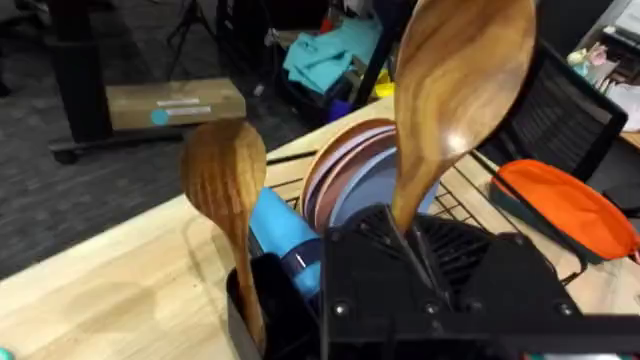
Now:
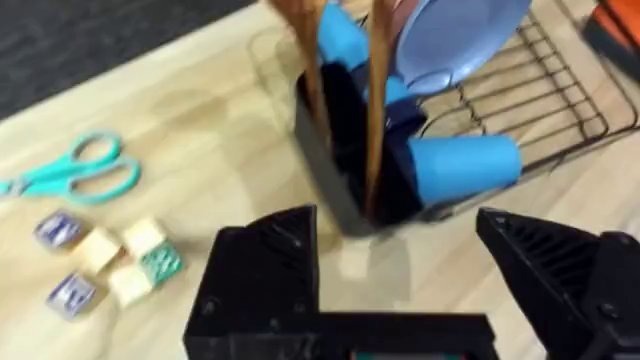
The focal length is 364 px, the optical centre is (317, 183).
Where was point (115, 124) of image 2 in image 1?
[17, 332]
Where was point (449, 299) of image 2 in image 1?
out of view
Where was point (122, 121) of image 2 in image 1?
[27, 328]
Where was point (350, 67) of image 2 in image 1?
[285, 250]
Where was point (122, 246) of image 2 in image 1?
out of view
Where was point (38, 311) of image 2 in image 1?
out of view
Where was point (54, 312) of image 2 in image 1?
out of view
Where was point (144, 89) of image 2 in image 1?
[61, 286]
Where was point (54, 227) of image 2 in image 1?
out of view
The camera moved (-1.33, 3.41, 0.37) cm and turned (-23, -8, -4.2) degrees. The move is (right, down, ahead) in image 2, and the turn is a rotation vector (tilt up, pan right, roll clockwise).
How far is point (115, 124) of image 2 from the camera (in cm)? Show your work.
Match in image 1: (17, 332)
Lens distortion: small
Corrected for the turn = (17, 332) rotated by (23, 8, 4.2) degrees = (105, 155)
Shift in y = 155 − 124 = 31 px
Pixels from centre = 155 − 183 = -28 px
Depth = (focal length × move down − pixels from centre × move ahead) / shift = (364 × 3.41 − (-28) × 0.37) / 31 = (1241.24 − (-10.36)) / 31 = 1251.6 / 31 = 40.4 cm
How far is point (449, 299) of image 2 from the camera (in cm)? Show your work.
Match in image 1: out of view, so can't triangulate
Estimated depth ≈ 40.5 cm
